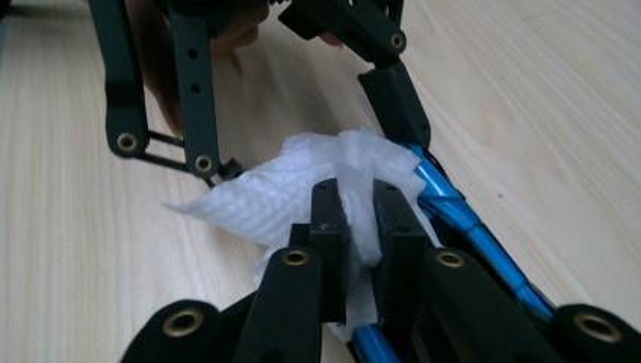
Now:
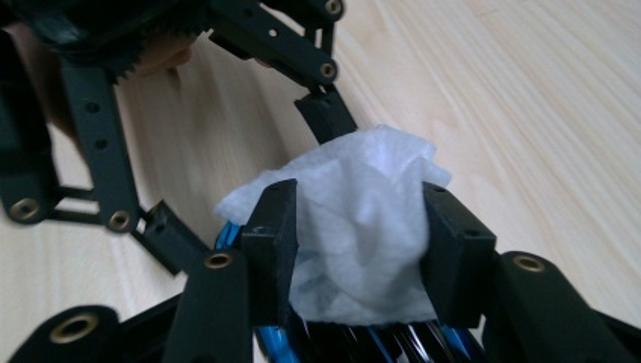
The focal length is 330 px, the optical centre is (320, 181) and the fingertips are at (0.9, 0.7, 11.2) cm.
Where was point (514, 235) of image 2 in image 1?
[583, 226]
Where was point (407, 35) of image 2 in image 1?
[456, 37]
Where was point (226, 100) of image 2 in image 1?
[281, 85]
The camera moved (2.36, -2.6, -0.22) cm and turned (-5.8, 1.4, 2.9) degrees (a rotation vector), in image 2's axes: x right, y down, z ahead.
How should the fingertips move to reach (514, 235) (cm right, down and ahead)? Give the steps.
Same point in image 1: (583, 226)
Lens distortion: small
Without the rotation = (583, 226) rotated by (5.8, -1.4, -2.9) degrees = (569, 179)
Disparity in y = 179 - 235 = -56 px
Pixels from centre = 179 - 181 = -2 px
Depth = (focal length * move down - pixels from centre * move ahead) / disparity = (330 * (-2.6) - (-2) * (-0.22)) / (-56) = (-858 - 0.44) / (-56) = -858.44 / (-56) = 15.3 cm
Right of the camera = (x - centre x) * depth / focal length = (514 - 320) * 15.3 / 330 = 9.0 cm
Down from the camera = (y - centre y) * depth / focal length = (235 - 181) * 15.3 / 330 = 2.5 cm
Offset = (right, down, depth) - fingertips = (9.0, 2.5, 15.3) - (0.9, 0.7, 11.2) = (8.1, 1.8, 4.1) cm
If I closed now, would that point be between the fingertips? no
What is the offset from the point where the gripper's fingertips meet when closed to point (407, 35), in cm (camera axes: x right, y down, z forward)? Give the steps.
Same point in image 1: (456, 37)
Lens distortion: small
Without the rotation = (456, 37) rotated by (5.8, -1.4, -2.9) degrees = (445, -10)
Disparity in y = -10 - 35 = -45 px
Pixels from centre = -10 - 181 = -191 px
Depth = (focal length * move down - pixels from centre * move ahead) / disparity = (330 * (-2.6) - (-191) * (-0.22)) / (-45) = (-858 - 42.02) / (-45) = -900.02 / (-45) = 20.0 cm
Right of the camera = (x - centre x) * depth / focal length = (407 - 320) * 20.0 / 330 = 5.3 cm
Down from the camera = (y - centre y) * depth / focal length = (35 - 181) * 20.0 / 330 = -8.8 cm
Offset = (right, down, depth) - fingertips = (5.3, -8.8, 20.0) - (0.9, 0.7, 11.2) = (4.4, -9.5, 8.8) cm
If I closed now, would that point be between the fingertips? no
